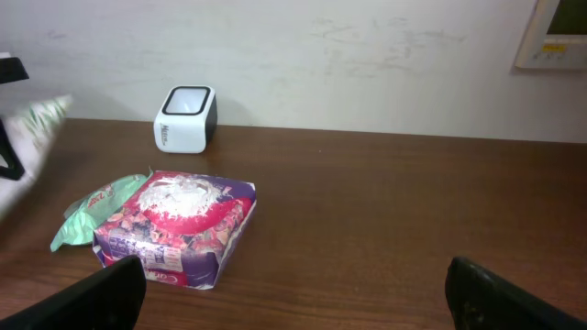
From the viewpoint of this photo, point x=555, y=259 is 326 mm away.
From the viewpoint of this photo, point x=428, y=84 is 561 mm away.
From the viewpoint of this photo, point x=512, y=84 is 542 mm away.
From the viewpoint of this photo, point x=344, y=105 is 601 mm away.
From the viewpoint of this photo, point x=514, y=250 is 337 mm away.
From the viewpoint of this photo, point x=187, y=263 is 264 mm away.
